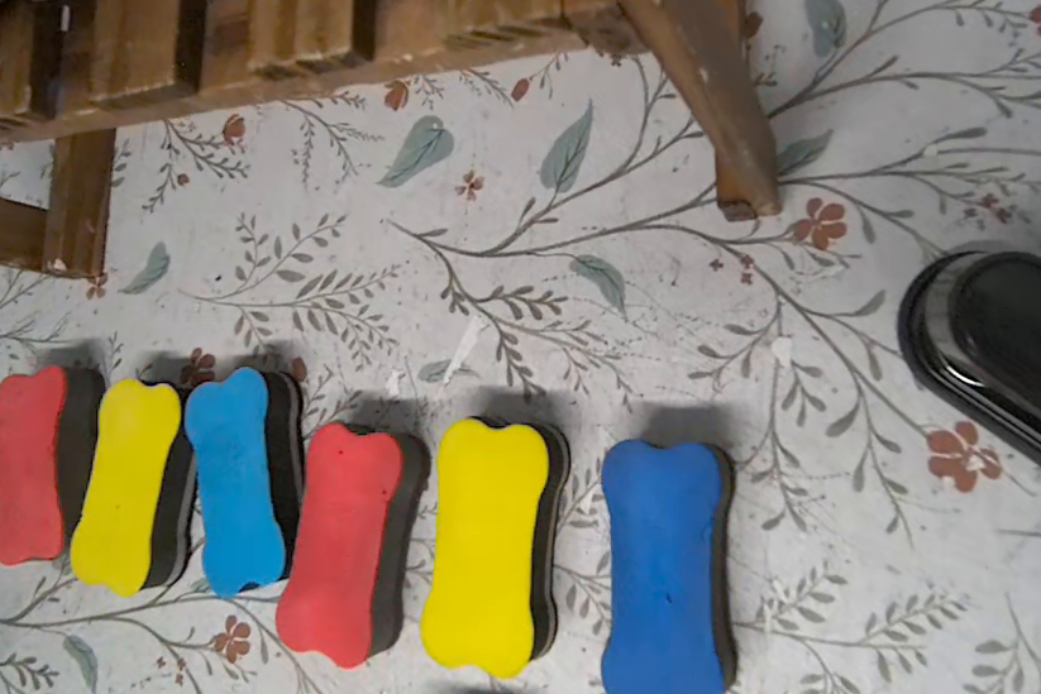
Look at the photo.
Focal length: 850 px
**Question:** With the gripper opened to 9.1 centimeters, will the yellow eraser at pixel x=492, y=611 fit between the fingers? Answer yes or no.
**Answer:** yes

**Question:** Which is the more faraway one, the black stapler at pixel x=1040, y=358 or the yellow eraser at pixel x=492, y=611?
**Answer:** the yellow eraser

